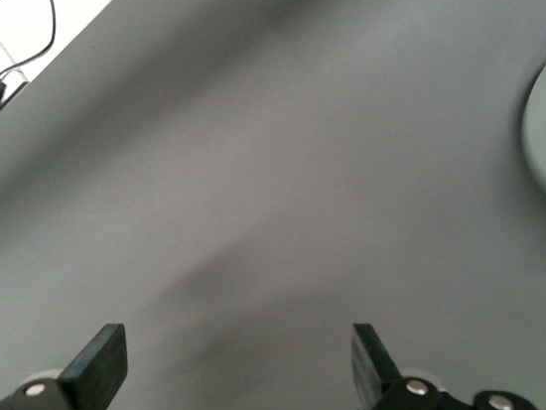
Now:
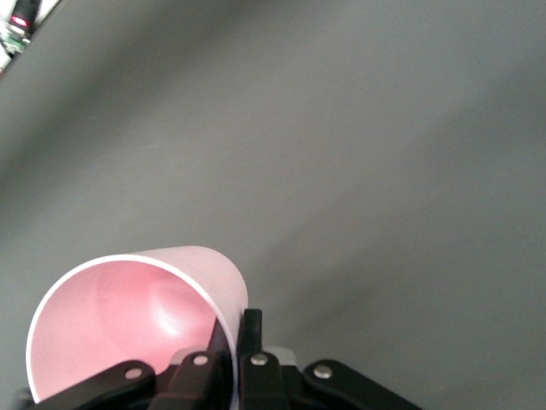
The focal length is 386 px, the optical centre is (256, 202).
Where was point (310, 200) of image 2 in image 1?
[212, 278]
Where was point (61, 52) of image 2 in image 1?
[17, 130]
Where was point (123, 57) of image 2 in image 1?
[66, 141]
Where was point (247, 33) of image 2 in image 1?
[166, 135]
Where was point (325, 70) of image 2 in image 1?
[227, 174]
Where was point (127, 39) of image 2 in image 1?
[70, 127]
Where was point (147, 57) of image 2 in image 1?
[85, 143]
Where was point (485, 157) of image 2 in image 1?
[358, 263]
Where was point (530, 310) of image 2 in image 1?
hidden
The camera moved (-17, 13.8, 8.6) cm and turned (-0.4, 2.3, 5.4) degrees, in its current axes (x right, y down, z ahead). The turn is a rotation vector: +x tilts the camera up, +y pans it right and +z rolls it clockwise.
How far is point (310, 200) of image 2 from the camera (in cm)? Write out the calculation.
Same point in image 1: (212, 278)
Lens distortion: small
Corrected for the turn = (212, 278) rotated by (0.4, -2.3, -5.4) degrees = (204, 280)
Parallax in x = 204 - 310 = -106 px
Pixels from centre = 204 - 256 = -52 px
Depth = (focal length · move right - pixels from centre · move ahead) / parallax = (386 · (-17) - (-52) · 8.6) / (-106) = (-6562 - (-447.2)) / (-106) = -6114.8 / (-106) = 57.7 cm
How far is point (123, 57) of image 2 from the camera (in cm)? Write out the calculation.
Same point in image 1: (66, 141)
Lens distortion: small
Corrected for the turn = (66, 141) rotated by (0.4, -2.3, -5.4) degrees = (41, 156)
Parallax in y = 156 - 57 = 99 px
Pixels from centre = 156 - 202 = -46 px
Depth = (focal length · move down - pixels from centre · move ahead) / parallax = (386 · 13.8 - (-46) · 8.6) / 99 = (5326.8 - (-395.6)) / 99 = 5722.4 / 99 = 57.8 cm
